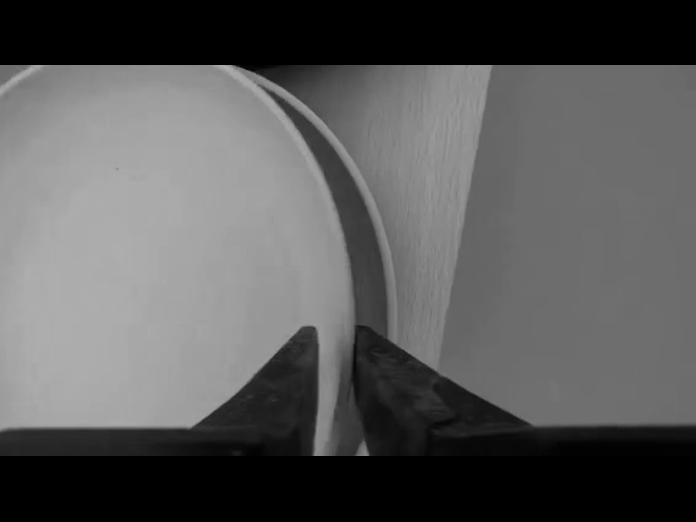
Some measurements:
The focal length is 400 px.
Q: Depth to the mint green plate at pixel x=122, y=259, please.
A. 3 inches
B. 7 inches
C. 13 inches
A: B.
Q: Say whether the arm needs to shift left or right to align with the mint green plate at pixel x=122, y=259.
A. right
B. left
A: B.
